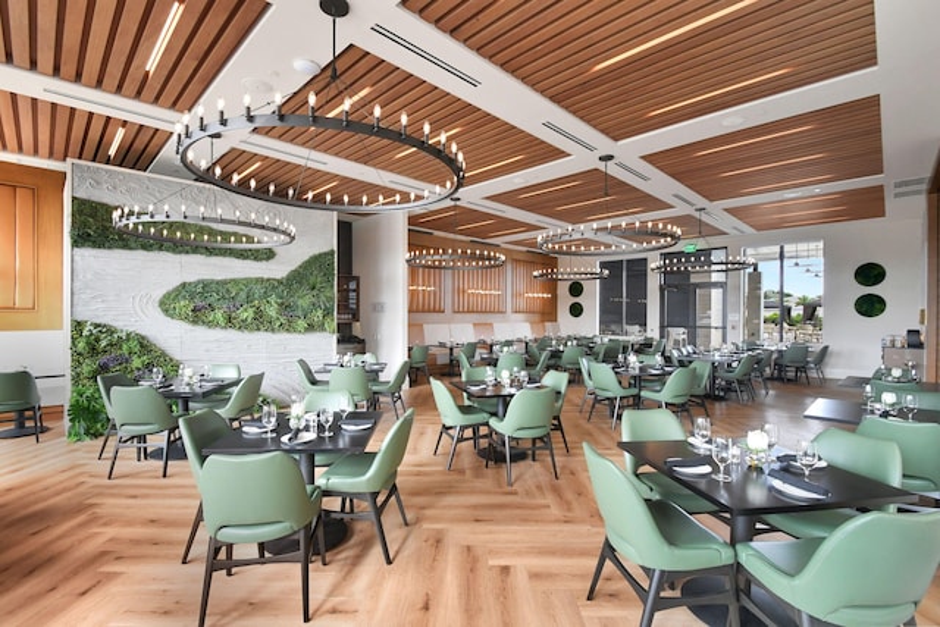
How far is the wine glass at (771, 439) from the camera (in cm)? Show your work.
Edges: (766, 423), (774, 450)
True size ≈ 17.3 cm
Size in the image = sqrt((774 - 766)^2 + (450 - 423)^2) = 28 px
Focal length ≈ 450 px
Depth = focal length * true size / size in the image = 450 * 17.3 / 28 = 278.0 cm
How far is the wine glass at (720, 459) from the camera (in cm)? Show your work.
Edges: (721, 437), (722, 482)
True size ≈ 26.4 cm
Size in the image = sqrt((722 - 721)^2 + (482 - 437)^2) = 45 px
Depth = focal length * true size / size in the image = 450 * 26.4 / 45 = 264.0 cm
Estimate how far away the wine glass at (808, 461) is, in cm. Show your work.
Edges: (806, 441), (806, 476)
True size ≈ 20.2 cm
Size in the image = 476 - 441 = 35 px
Depth = focal length * true size / size in the image = 450 * 20.2 / 35 = 259.7 cm
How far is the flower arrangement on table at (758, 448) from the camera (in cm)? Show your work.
Edges: (757, 429), (760, 468)
True size ≈ 22.8 cm
Size in the image = sqrt((760 - 757)^2 + (468 - 429)^2) = 39 px
Depth = focal length * true size / size in the image = 450 * 22.8 / 39 = 263.1 cm
